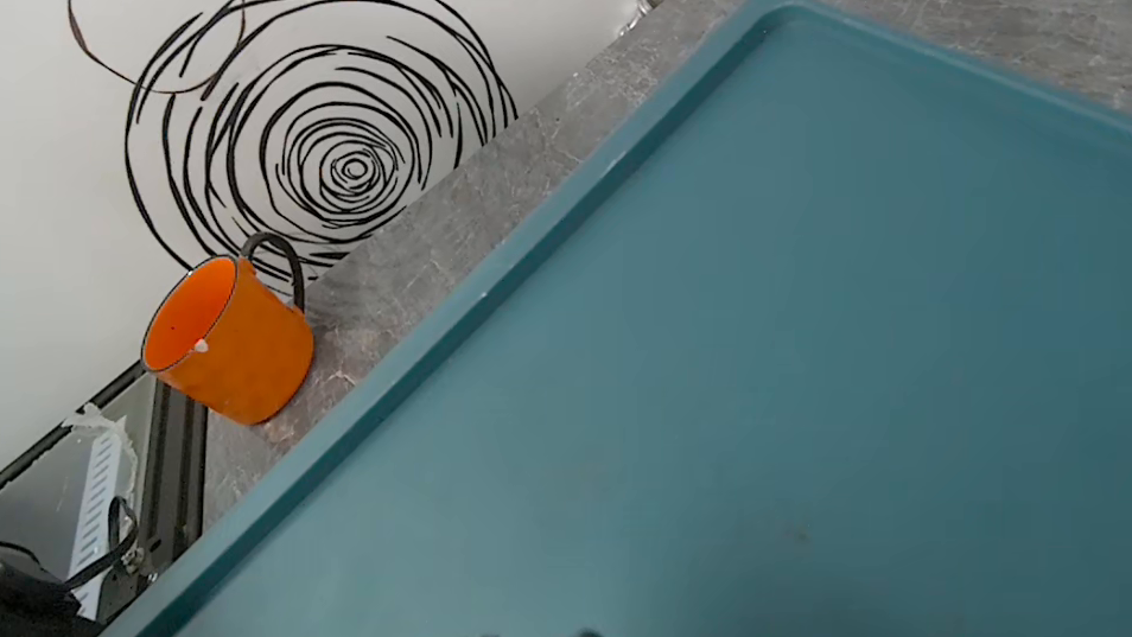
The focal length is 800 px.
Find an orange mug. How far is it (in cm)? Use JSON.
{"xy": [227, 341], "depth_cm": 52.7}
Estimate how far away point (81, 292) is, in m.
0.68
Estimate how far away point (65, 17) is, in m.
0.56
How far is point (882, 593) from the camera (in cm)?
9.8
